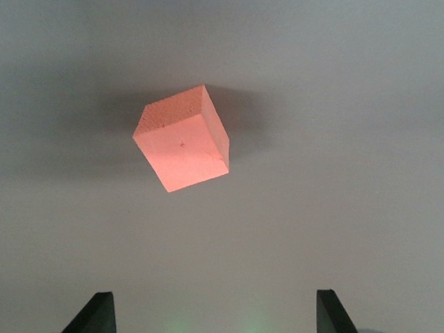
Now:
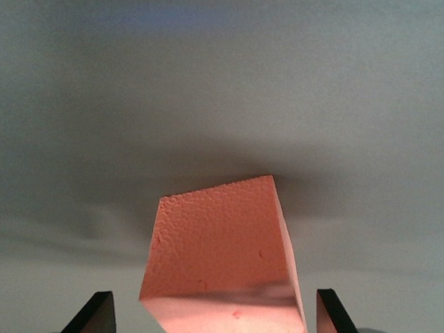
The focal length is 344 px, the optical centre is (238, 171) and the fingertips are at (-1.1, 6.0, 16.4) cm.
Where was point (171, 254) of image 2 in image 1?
[148, 120]
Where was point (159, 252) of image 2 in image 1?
[143, 121]
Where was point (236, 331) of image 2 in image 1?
[185, 159]
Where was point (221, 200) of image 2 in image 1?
[176, 98]
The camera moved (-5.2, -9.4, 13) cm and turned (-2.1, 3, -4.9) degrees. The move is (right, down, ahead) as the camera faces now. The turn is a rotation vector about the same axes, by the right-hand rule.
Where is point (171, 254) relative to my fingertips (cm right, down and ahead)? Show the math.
Same point in image 1: (148, 120)
Lens distortion: small
With the camera's turn undone = (148, 120) rotated by (2.1, -3, 4.9) degrees = (133, 98)
Shift in y = 98 - 254 = -156 px
Pixels from centre = 98 - 171 = -73 px
Depth = (focal length * move down - pixels from centre * move ahead) / shift = (344 * (-9.4) - (-73) * 13) / (-156) = (-3233.6 - (-949)) / (-156) = -2284.6 / (-156) = 14.6 cm
Right of the camera = (x - centre x) * depth / focal length = (171 - 238) * 14.6 / 344 = -2.8 cm
Down from the camera = (y - centre y) * depth / focal length = (254 - 171) * 14.6 / 344 = 3.5 cm
From the fingertips = (right, down, depth) - fingertips = (-2.8, 3.5, 14.6) - (-1.1, 6.0, 16.4) = (-1.7, -2.5, -1.8) cm
Between the fingers? no
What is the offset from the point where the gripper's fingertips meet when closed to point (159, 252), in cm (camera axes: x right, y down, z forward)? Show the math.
Same point in image 1: (143, 121)
Lens distortion: small
With the camera's turn undone = (143, 121) rotated by (2.1, -3, 4.9) degrees = (128, 98)
Shift in y = 98 - 252 = -154 px
Pixels from centre = 98 - 171 = -73 px
Depth = (focal length * move down - pixels from centre * move ahead) / shift = (344 * (-9.4) - (-73) * 13) / (-154) = (-3233.6 - (-949)) / (-154) = -2284.6 / (-154) = 14.8 cm
Right of the camera = (x - centre x) * depth / focal length = (159 - 238) * 14.8 / 344 = -3.4 cm
Down from the camera = (y - centre y) * depth / focal length = (252 - 171) * 14.8 / 344 = 3.5 cm
From the fingertips = (right, down, depth) - fingertips = (-3.4, 3.5, 14.8) - (-1.1, 6.0, 16.4) = (-2.3, -2.5, -1.6) cm
Between the fingers? no
